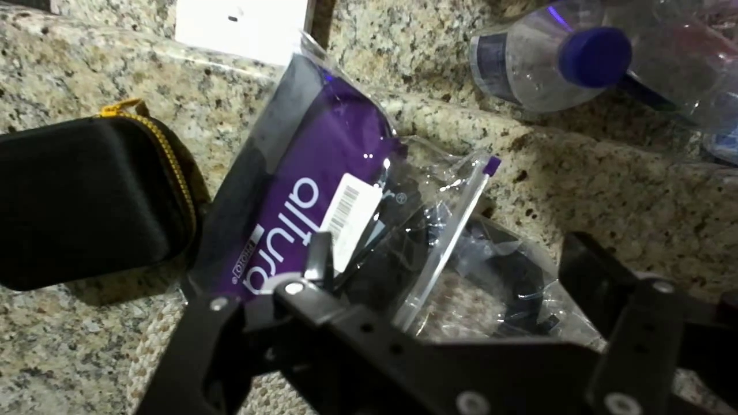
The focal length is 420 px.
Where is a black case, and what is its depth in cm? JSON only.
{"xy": [87, 195], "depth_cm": 24.8}
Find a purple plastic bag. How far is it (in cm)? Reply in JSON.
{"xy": [340, 135], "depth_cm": 23.2}
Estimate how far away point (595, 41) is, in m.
0.20
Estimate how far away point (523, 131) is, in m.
0.29
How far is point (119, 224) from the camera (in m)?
0.25
